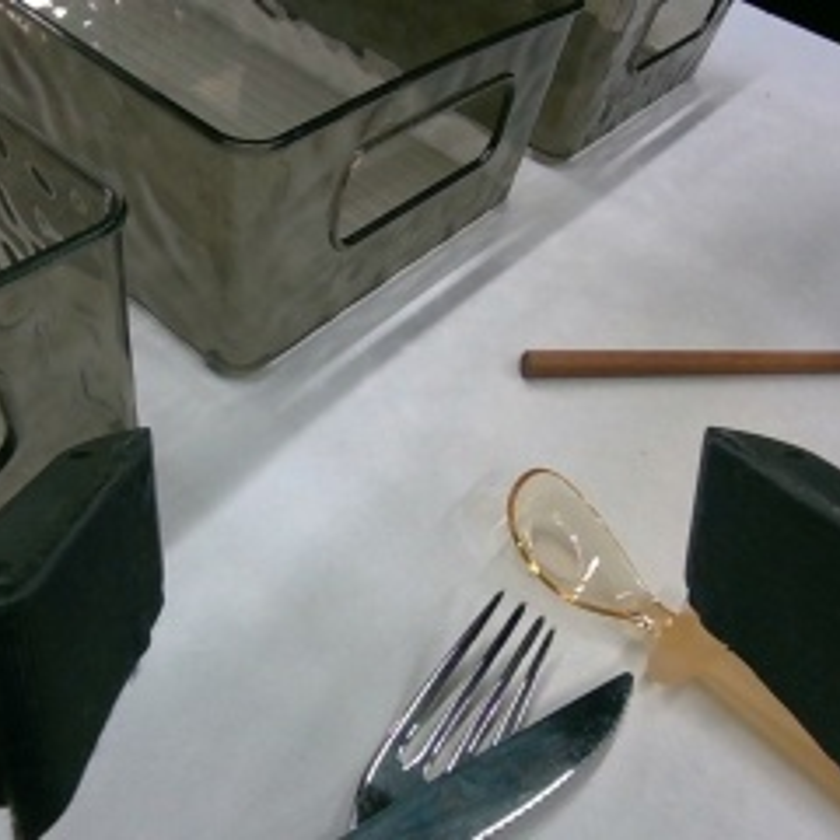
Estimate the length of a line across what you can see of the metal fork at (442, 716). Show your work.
Physical size ≈ 1.8 cm
Opposite edges: (418, 698), (485, 748)
Size in the image = √((485 − 418)² + (748 − 698)²) = 84 px
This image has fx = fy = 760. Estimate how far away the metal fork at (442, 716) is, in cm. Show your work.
Distance = focal length × physical size ÷ size in the image = 760 × 1.8 ÷ 84 = 16.3 cm
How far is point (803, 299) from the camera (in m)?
0.291
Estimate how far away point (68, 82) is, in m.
0.188
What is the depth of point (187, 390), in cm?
21.5
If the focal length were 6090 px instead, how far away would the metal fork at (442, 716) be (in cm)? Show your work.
Distance = focal length × physical size ÷ size in the image = 6090 × 1.8 ÷ 84 = 130.5 cm
